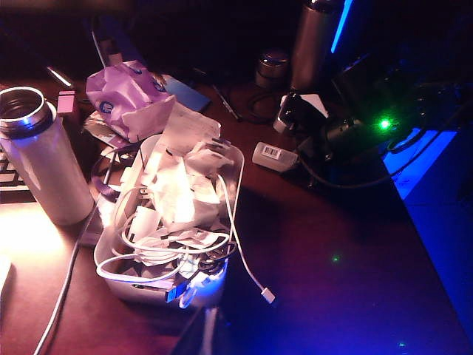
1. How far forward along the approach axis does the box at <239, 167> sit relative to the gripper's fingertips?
Around 38.0 centimeters to go.
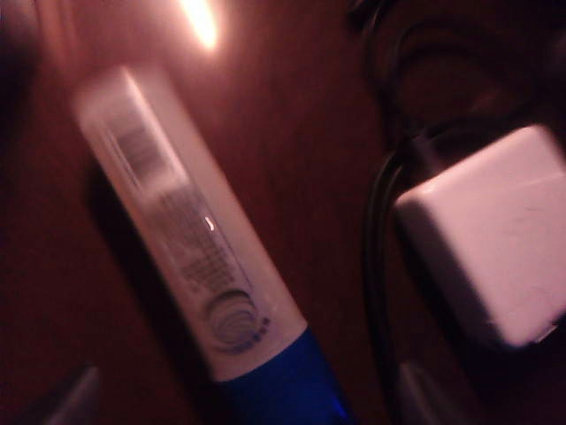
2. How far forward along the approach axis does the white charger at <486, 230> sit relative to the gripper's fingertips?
Around 8.3 centimeters to go.
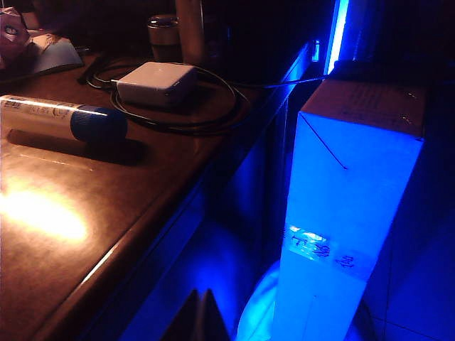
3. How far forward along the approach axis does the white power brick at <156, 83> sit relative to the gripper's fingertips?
Around 33.7 centimeters to go.
